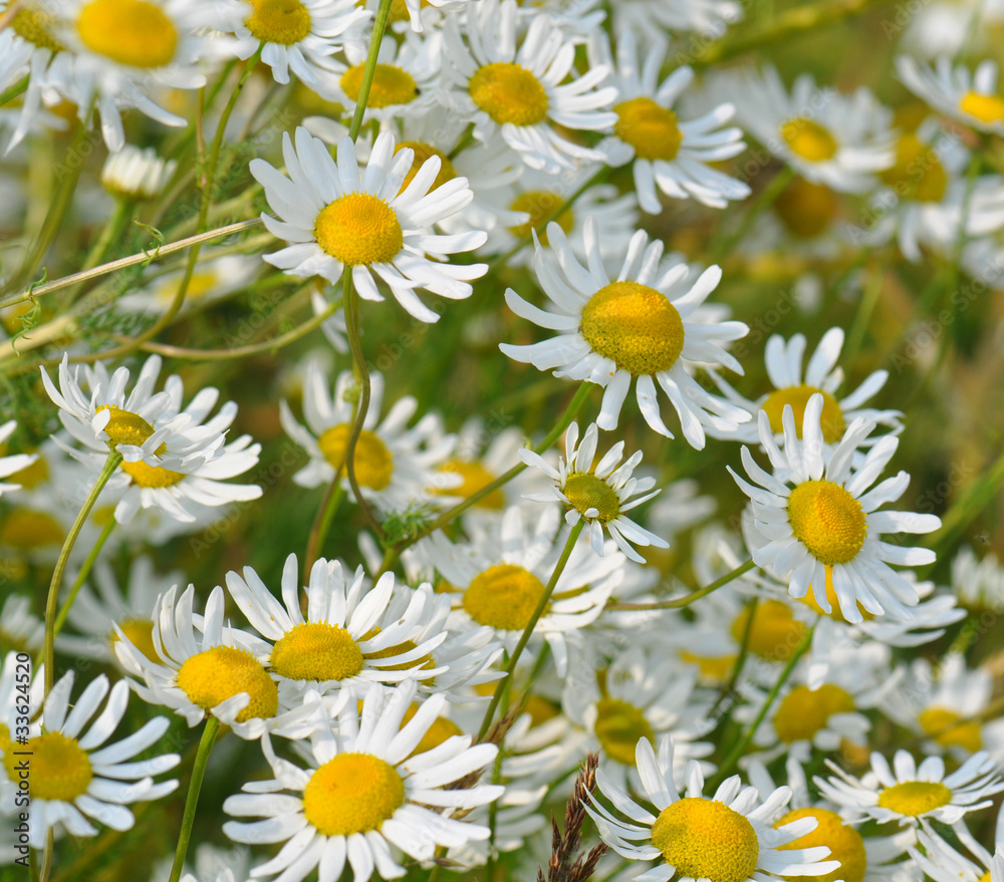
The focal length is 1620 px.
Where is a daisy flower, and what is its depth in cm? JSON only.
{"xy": [350, 630], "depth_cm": 24.5}
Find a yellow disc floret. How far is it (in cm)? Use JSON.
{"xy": [634, 327], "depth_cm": 25.9}
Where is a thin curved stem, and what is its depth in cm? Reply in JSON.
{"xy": [64, 559], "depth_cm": 23.1}
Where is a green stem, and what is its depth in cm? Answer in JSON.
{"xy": [364, 393], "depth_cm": 25.2}
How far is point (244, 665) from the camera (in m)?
0.23
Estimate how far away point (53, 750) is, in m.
0.24
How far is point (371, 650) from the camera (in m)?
0.24
